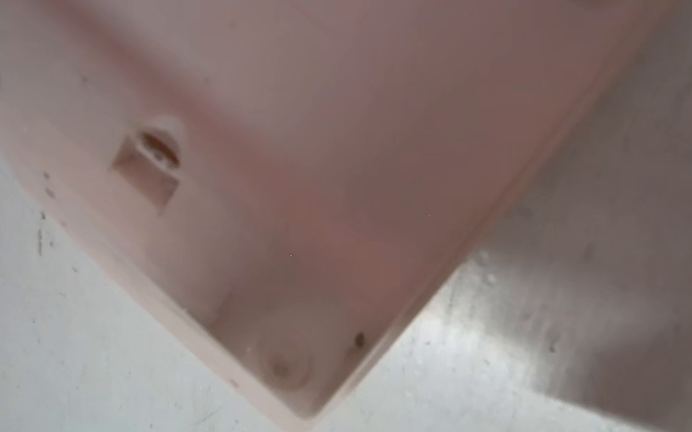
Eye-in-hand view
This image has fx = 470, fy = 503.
### Tell me: the spot at pixel column 112, row 303 or the spot at pixel column 542, row 195, which is nearer the camera?
[A] the spot at pixel column 542, row 195
[B] the spot at pixel column 112, row 303
A

### From this vantage point, how far off is the spot at pixel column 577, row 153?
[A] 4 in
[B] 2 in
A

### The spot at pixel column 126, row 166 — depth?
[A] 2 in
[B] 4 in
B

